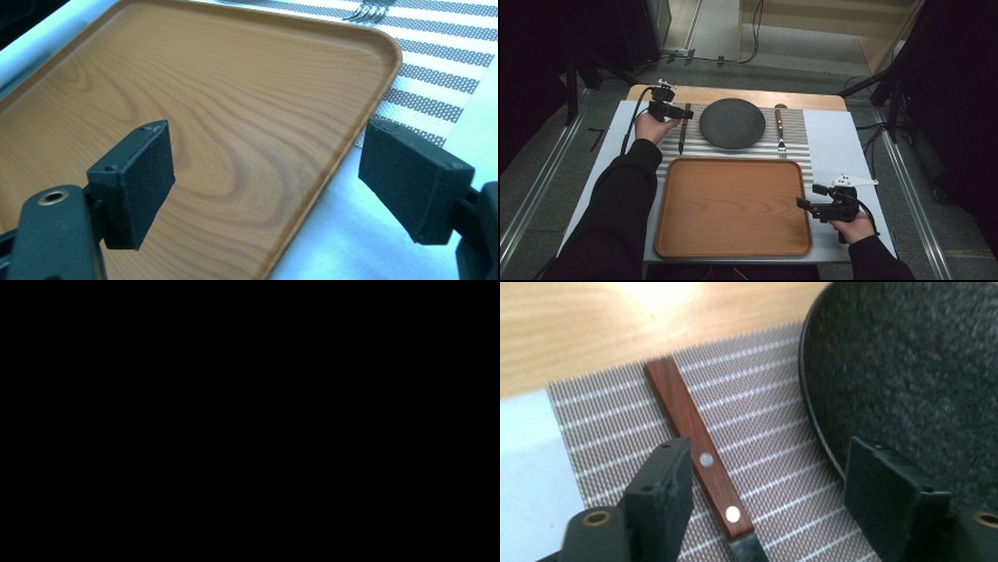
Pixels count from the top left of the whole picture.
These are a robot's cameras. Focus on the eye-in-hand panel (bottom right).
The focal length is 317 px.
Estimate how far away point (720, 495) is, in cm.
14.0
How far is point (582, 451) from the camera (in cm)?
14.7
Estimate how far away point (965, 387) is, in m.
0.20
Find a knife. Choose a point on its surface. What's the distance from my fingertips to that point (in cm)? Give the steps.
Where the fingertips would meet: at (765, 462), depth ≈ 11.2 cm
Knife: at (710, 472), depth ≈ 14.4 cm
Forward = object depth - fingertip depth = 14.4 - 11.2 = 3.2 cm
Right of the fingertips ≈ -2.2 cm
Down from the fingertips ≈ 0.5 cm
Total distance = √(forward² + right² + down²) = √(3.2² + (-2.2)² + 0.5²) = 3.9 cm
